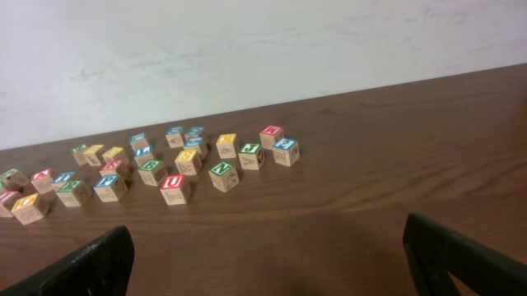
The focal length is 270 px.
- If a tool sweeps the K-sided block at column 251, row 152 rightward in the camera image, does the K-sided block at column 251, row 152 get closer to the yellow-faced cube at column 31, row 206?
- no
- Someone behind the camera is looking at the yellow-faced cube at column 31, row 206. Which way should they turn their head to see the K-sided block at column 251, row 152, left or right?
- right
